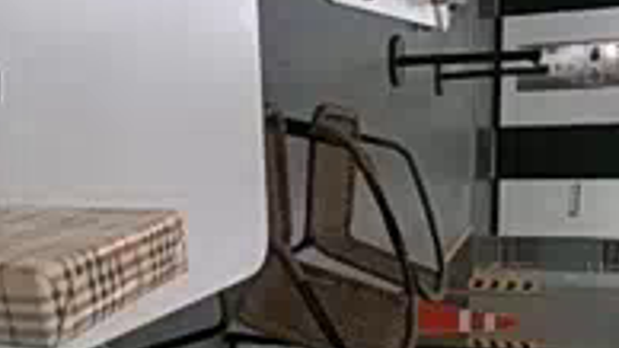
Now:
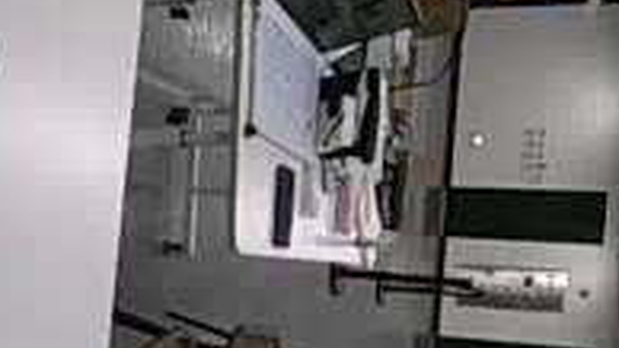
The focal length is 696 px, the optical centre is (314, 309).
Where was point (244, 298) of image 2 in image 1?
[306, 91]
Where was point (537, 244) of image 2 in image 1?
[604, 11]
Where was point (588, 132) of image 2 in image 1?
out of view
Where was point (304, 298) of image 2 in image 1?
[366, 91]
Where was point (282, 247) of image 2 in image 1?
out of view
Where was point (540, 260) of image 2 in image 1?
[608, 29]
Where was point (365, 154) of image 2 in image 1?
out of view
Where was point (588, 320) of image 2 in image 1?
out of view
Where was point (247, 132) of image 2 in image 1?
out of view
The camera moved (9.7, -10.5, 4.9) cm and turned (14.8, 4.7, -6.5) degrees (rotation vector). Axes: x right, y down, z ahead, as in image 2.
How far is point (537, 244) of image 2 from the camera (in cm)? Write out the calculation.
In image 1: (604, 11)
Lens distortion: small
Corrected for the turn = (604, 11) rotated by (-14.8, -4.7, 6.5) degrees = (542, 239)
Shift in x = 542 - 537 = 5 px, too small to triangulate
Depth by eye: about 972.6 cm
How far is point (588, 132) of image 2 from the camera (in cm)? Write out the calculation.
In image 1: out of view, so can't triangulate
Depth by eye: about 937.6 cm
